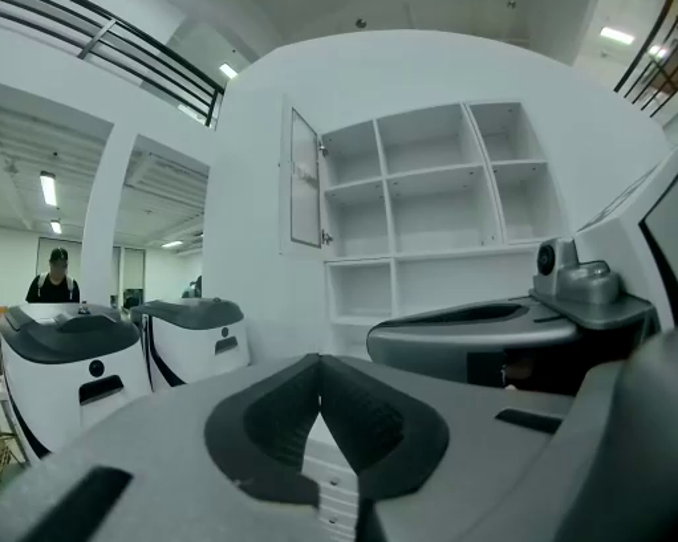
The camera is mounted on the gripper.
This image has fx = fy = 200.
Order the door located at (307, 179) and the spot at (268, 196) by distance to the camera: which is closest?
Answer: the door located at (307, 179)
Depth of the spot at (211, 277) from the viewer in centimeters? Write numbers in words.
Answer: one hundred fifty centimetres
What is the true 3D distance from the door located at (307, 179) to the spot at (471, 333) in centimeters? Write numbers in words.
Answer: seventy-eight centimetres
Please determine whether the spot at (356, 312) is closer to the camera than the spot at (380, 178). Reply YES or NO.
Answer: NO
